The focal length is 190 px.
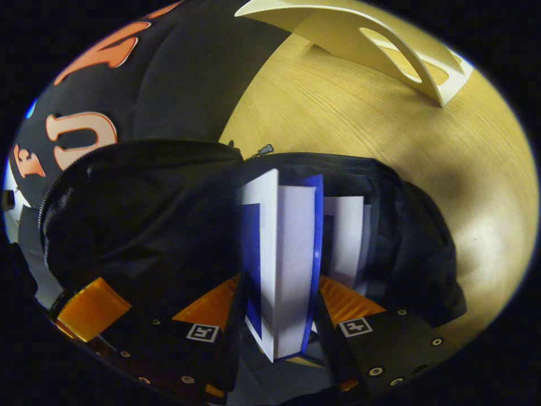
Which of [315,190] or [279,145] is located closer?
[315,190]

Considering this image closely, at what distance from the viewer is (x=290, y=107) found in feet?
0.92

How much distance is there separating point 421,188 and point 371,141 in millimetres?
78

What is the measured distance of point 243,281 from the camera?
0.13 meters

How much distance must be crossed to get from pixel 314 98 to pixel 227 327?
31.1 centimetres

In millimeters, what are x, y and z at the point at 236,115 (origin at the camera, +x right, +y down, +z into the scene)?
(-103, -310, 495)

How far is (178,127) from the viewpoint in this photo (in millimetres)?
490

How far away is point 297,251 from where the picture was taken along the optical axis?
92mm

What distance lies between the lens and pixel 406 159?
0.13m

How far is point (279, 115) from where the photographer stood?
307mm

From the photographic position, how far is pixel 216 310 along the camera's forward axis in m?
0.08

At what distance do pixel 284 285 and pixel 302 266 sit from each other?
16 mm

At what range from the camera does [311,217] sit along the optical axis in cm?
9.4

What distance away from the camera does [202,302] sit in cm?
9.0

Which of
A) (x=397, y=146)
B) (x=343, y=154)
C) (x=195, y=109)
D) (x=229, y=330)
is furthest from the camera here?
(x=195, y=109)

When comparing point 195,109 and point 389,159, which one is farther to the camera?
point 195,109

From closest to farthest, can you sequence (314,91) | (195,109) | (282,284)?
(282,284) < (314,91) < (195,109)

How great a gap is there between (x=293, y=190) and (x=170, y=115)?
0.55 metres

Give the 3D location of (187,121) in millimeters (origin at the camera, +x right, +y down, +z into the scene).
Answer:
(-265, -300, 483)

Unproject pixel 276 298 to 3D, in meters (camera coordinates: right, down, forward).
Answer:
(0.003, 0.060, 0.087)

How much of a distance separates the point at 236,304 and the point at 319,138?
23.3cm

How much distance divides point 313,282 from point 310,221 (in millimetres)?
42
